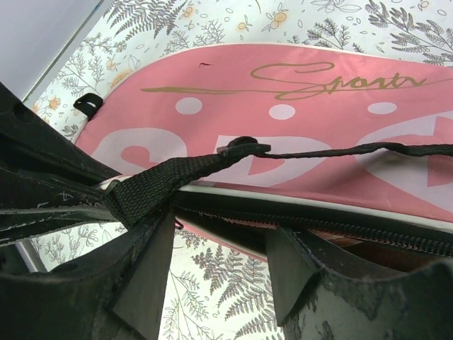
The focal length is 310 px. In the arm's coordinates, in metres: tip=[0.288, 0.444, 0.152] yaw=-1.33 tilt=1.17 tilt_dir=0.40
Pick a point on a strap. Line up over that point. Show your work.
Strap: at (150, 180)
Where the gripper would land: (217, 211)
Offset right in the image ≈ -0.016 m
Offset up in the image ≈ 0.008 m
Image right, in the arm's axes = (cos(yaw), sin(yaw)) = (cos(-1.33), sin(-1.33)) = (0.238, -0.971)
Image up, in the arm's axes = (-sin(yaw), cos(yaw)) = (0.971, 0.238)
Move = offset right · image right + offset up · image up = -0.016 · (0.238, -0.971) + 0.008 · (0.971, 0.238) = (0.004, 0.017) m
New position = tip + move = (0.288, 0.444) + (0.004, 0.017) = (0.292, 0.461) m
Length of the move = √(0.004² + 0.017²) = 0.017 m
Already lined up (within 0.02 m)? 0.017 < 0.02, so yes
